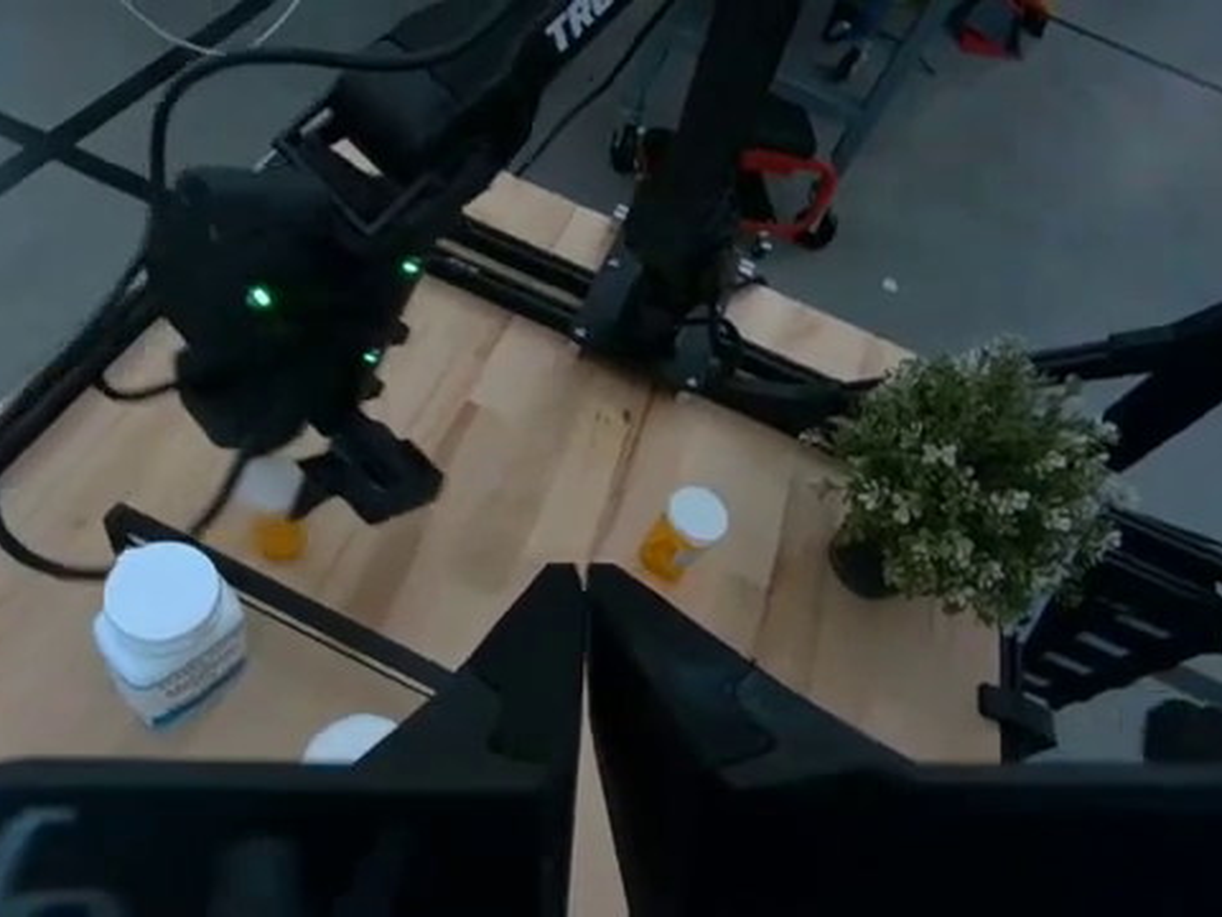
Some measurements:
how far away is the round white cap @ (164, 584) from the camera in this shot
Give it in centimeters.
29.7 cm
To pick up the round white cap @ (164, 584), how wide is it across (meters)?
0.039 m
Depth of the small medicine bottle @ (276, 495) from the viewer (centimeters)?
50.3 cm
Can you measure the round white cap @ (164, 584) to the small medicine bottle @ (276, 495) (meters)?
0.209 m
